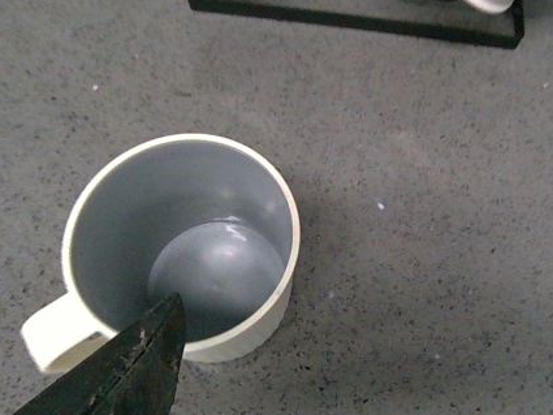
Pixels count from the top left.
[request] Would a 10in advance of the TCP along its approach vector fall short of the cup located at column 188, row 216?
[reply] no
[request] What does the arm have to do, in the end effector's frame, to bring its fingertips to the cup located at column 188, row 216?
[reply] Move the gripper 8.9cm left, 7.4cm down and 14.5cm forward.
